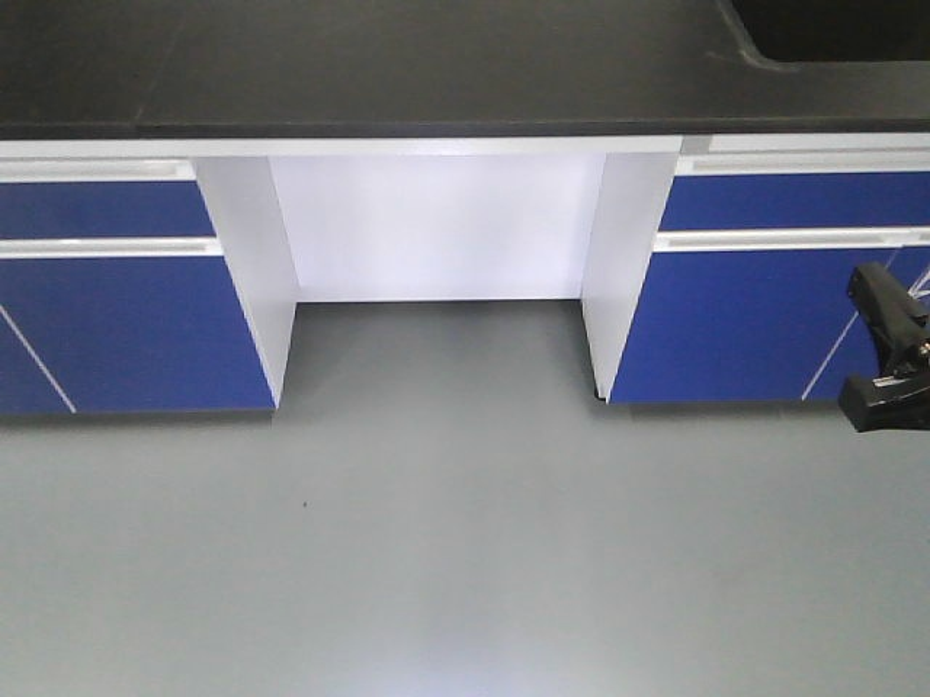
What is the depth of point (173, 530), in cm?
138.6
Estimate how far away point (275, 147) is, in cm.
95.3
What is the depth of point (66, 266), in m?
1.12
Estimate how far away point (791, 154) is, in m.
0.98
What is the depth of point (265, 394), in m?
1.39
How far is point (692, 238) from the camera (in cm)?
109.5
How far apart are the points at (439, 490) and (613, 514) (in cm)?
34.6
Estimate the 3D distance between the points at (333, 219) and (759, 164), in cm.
84.6
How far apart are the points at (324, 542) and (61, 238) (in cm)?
69.6
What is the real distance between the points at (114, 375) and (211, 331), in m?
0.25
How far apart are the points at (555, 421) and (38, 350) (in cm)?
100.3
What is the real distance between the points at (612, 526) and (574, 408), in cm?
27.4
